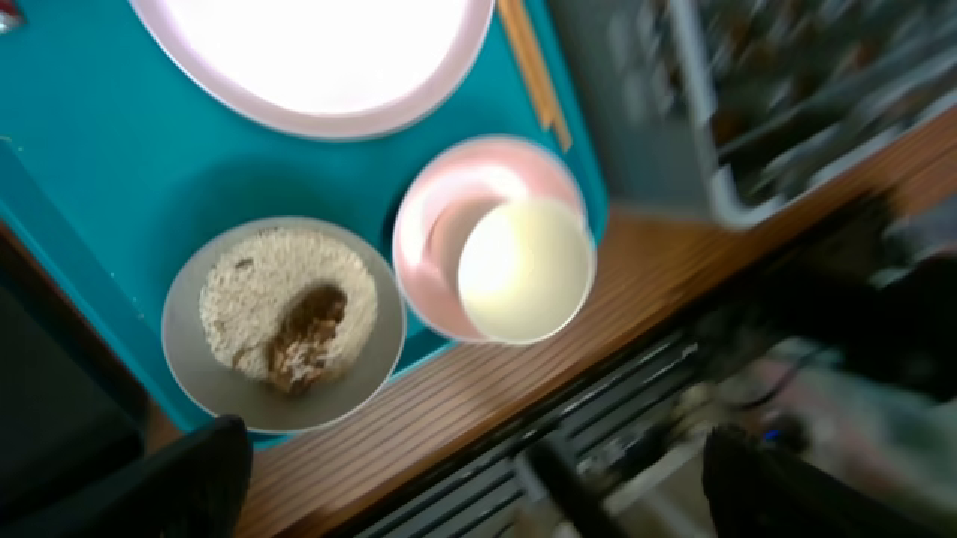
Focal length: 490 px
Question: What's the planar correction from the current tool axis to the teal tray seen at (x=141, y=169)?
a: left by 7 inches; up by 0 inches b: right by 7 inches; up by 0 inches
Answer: a

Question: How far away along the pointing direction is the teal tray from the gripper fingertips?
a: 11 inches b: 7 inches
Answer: b

